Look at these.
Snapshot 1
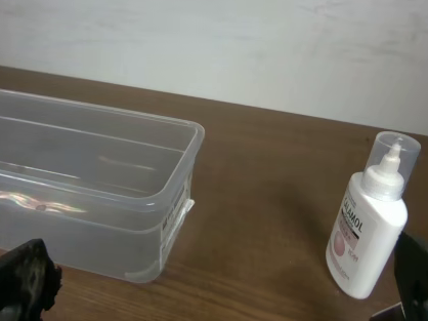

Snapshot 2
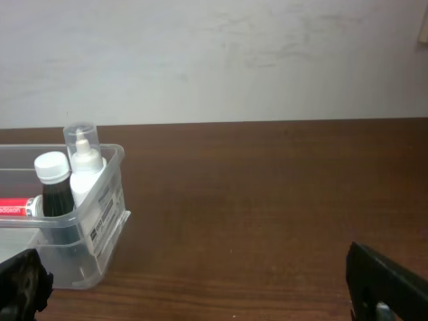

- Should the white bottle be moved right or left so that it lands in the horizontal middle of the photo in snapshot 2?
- right
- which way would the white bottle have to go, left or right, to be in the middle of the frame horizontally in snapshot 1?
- left
